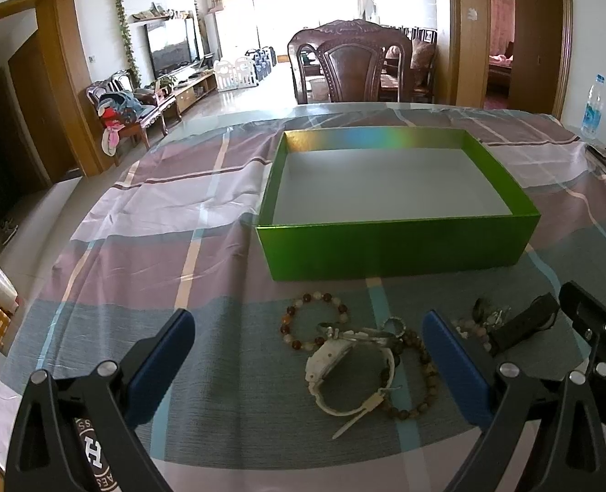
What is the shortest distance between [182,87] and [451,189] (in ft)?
13.782

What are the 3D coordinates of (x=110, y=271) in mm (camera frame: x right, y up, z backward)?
(-259, -37, -312)

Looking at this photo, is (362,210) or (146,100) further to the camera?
(146,100)

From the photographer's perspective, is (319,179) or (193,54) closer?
(319,179)

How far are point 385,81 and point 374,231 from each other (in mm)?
2677

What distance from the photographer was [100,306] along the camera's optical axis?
0.889 feet

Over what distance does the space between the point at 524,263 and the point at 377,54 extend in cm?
89.0

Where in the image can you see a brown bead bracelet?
[421,380]

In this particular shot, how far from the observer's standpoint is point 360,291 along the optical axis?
0.263m

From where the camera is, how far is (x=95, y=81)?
82.92 inches

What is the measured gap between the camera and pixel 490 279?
24.7 cm

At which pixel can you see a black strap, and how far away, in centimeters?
(522, 329), 17.5 centimeters

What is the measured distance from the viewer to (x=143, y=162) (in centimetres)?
52.4

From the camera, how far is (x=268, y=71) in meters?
4.384

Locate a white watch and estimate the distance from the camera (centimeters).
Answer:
(335, 359), 18.0 centimeters

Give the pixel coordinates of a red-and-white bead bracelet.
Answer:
(314, 323)

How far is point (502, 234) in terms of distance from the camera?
220 millimetres

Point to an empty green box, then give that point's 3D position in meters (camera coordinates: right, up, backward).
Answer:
(399, 245), at (0.084, 0.000, -0.236)

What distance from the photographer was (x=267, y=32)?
4295 mm

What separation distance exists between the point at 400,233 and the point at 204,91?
4800mm

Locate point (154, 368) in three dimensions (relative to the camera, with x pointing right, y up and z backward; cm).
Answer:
(-4.7, -3.9, -7.3)

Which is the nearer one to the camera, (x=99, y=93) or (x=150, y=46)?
(x=99, y=93)
